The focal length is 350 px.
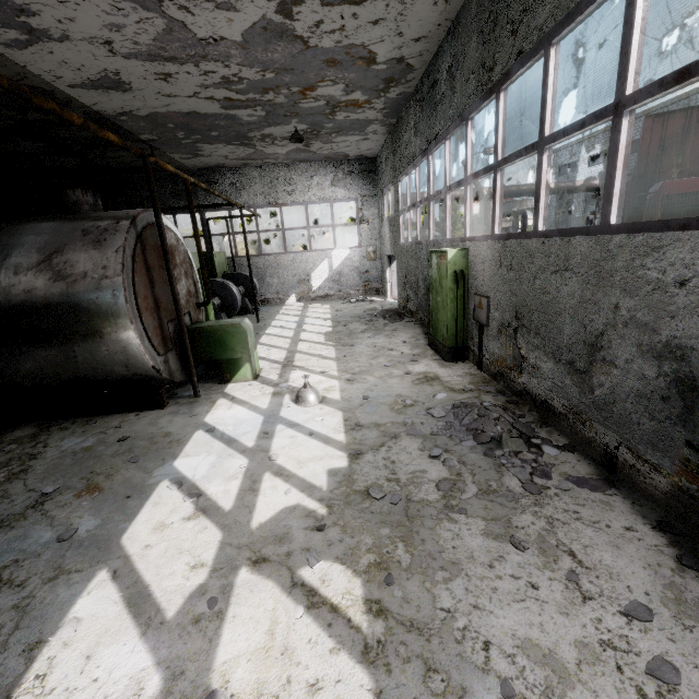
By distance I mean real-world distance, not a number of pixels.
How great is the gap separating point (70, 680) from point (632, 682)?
3.67m

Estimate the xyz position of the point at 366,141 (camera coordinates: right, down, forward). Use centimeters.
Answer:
(72, -880, 1478)

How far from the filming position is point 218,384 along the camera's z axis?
305 inches

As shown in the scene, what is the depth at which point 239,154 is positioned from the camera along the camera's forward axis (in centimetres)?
1518

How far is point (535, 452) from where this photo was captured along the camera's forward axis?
443 centimetres

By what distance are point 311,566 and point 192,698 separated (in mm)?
1128

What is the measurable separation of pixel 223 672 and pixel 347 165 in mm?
19083

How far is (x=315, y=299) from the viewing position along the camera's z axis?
19.3 meters

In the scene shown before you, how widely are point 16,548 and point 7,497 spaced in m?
1.26

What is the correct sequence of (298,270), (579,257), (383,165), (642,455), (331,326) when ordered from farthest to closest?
(298,270) → (383,165) → (331,326) → (579,257) → (642,455)

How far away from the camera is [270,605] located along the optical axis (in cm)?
280

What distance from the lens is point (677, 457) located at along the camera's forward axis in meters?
3.21

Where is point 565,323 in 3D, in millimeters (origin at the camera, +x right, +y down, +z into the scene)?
(2818, -335, 4566)

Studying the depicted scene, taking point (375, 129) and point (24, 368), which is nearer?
point (24, 368)

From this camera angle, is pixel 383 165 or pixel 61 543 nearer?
pixel 61 543

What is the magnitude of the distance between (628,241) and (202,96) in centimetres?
1073

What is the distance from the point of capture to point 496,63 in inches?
221

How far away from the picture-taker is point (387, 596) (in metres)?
2.79

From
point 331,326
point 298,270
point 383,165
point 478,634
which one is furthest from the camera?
point 298,270

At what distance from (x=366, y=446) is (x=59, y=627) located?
3.42 metres

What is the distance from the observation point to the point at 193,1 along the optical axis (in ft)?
19.6

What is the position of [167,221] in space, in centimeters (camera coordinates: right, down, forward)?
(-398, -281, 764)

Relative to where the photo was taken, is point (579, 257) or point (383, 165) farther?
point (383, 165)
